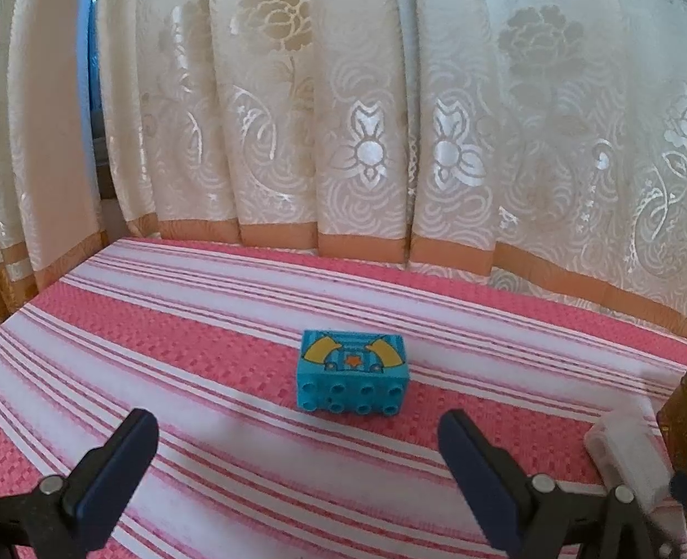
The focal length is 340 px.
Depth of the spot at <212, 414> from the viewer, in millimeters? Looks like 180 millimeters.
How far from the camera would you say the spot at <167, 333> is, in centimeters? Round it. Looks like 24 centimeters.
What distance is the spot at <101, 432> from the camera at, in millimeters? Its depth is about 151 millimeters.
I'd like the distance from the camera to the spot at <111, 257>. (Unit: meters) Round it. It's roughly 0.36 meters from the lens.
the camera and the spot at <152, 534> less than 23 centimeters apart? Yes
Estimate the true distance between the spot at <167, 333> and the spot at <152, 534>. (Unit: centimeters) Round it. Close to 16 centimeters.
